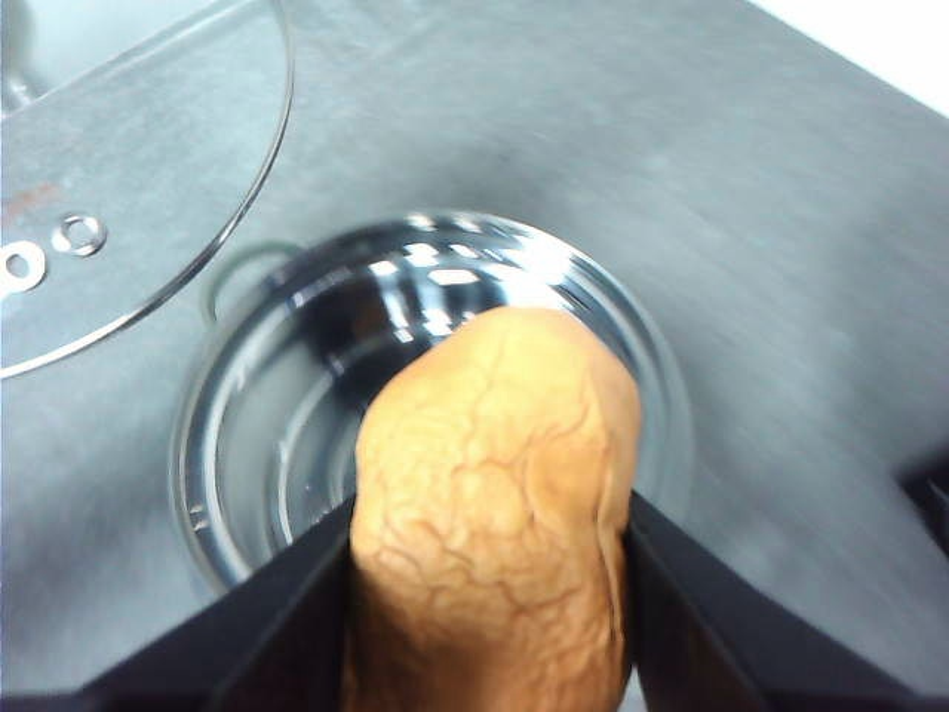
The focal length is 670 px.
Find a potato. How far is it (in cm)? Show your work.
Location: (496, 448)
Endpoints: (357, 505), (626, 519)
Size in pixels = √((626 − 357)² + (519 − 505)²) = 269 px
True size ≈ 4.1 cm
Distance = focal length × true size ÷ size in pixels = 670 × 4.1 ÷ 269 = 10.2 cm
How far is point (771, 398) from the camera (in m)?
0.453
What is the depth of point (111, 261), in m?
0.523
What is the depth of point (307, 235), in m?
0.526
